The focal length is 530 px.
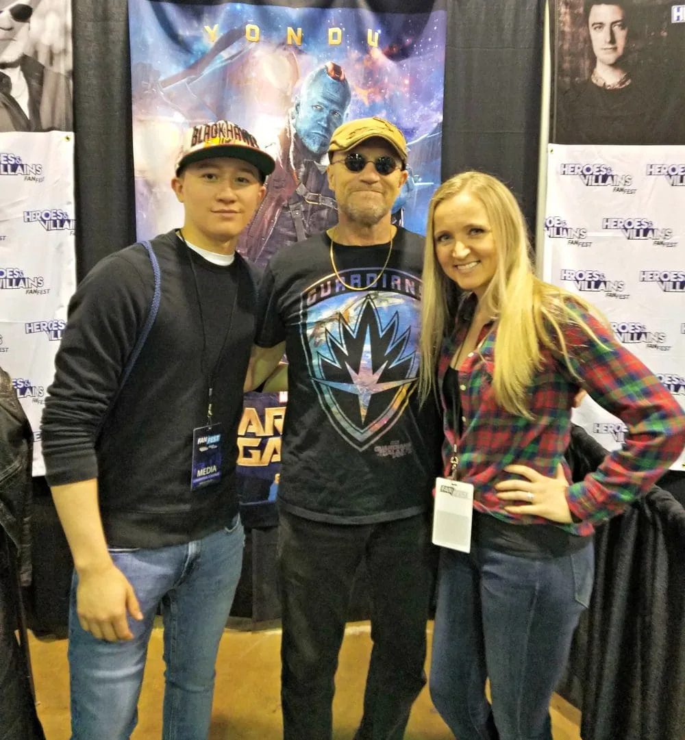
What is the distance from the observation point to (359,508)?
1376 millimetres

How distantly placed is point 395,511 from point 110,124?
197 centimetres

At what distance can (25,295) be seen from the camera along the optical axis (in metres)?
2.23

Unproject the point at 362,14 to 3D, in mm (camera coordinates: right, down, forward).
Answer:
(81, -1482, 2227)

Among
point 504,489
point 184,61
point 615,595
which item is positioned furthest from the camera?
point 184,61

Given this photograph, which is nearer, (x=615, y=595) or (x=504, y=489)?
(x=504, y=489)

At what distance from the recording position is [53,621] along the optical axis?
2.43m

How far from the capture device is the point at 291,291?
1438mm

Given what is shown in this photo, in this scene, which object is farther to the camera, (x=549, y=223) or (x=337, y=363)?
(x=549, y=223)

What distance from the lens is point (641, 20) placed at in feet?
7.36

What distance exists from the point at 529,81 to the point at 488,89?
0.60 ft

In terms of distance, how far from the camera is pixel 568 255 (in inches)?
93.7

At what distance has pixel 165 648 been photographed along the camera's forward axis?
53.0 inches

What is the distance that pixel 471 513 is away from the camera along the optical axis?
1.27 metres

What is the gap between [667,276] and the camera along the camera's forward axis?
234cm

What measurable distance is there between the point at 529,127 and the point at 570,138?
0.60 ft

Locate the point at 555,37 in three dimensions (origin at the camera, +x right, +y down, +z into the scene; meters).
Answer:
(0.91, -1.43, 2.29)

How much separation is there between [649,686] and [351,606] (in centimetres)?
143

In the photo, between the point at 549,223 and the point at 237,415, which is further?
the point at 549,223

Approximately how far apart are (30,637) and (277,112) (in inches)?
101

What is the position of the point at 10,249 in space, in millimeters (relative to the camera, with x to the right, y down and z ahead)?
(-1367, -496, 2203)

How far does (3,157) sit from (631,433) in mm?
2449

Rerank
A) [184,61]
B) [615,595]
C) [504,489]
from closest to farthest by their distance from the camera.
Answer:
[504,489]
[615,595]
[184,61]
